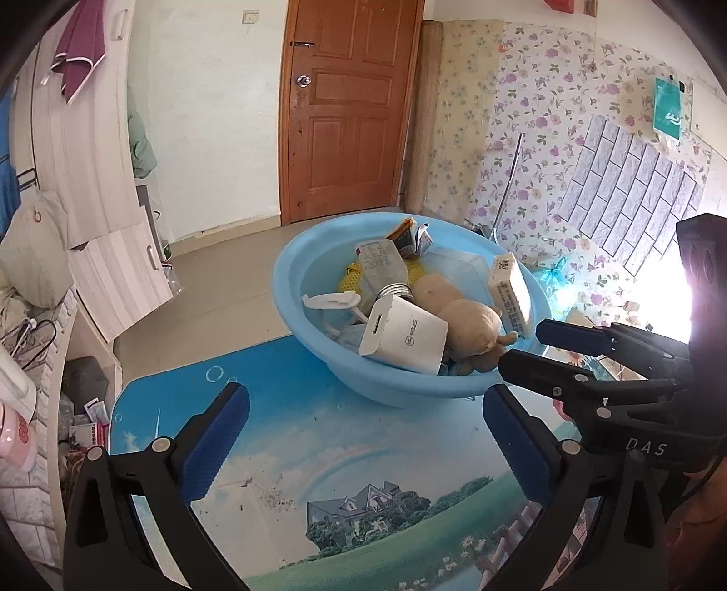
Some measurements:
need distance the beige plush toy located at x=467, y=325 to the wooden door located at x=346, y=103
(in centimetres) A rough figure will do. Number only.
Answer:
162
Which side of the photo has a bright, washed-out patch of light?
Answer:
The right side
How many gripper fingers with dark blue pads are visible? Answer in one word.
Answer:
Two
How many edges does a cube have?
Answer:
Twelve edges
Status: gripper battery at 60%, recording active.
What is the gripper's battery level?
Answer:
60%
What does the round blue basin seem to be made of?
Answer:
Plastic
